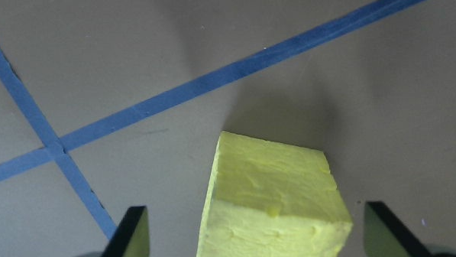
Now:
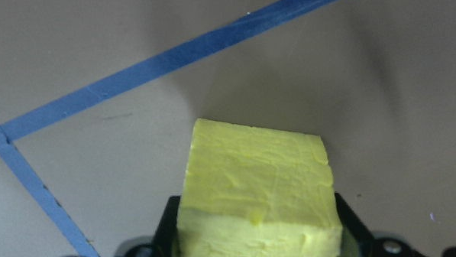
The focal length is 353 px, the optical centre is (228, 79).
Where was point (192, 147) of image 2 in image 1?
[220, 154]
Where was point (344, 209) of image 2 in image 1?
on the gripper
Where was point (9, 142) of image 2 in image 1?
[65, 152]
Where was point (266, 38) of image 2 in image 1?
[279, 68]
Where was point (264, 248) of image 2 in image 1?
[278, 236]
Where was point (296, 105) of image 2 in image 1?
[304, 123]
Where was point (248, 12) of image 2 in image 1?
[265, 47]
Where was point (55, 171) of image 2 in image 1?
[101, 177]
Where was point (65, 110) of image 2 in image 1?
[113, 126]
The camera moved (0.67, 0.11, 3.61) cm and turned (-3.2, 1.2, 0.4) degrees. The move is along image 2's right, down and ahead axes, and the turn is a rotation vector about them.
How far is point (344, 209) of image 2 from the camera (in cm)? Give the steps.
Same point in image 1: it moves with the camera, so can't triangulate
Estimated depth ≈ 13.6 cm
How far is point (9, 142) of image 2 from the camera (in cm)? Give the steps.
Same point in image 1: (65, 152)
Lens distortion: small
Corrected for the turn = (65, 152) rotated by (3.2, -1.2, -0.4) degrees = (58, 133)
Disparity in x = 58 - 9 = 49 px
Pixels from centre = 58 - 228 = -170 px
Depth = (focal length * move right - pixels from centre * move ahead) / disparity = (353 * 0.67 - (-170) * 3.61) / 49 = (236.51 - (-613.7)) / 49 = 850.21 / 49 = 17.4 cm
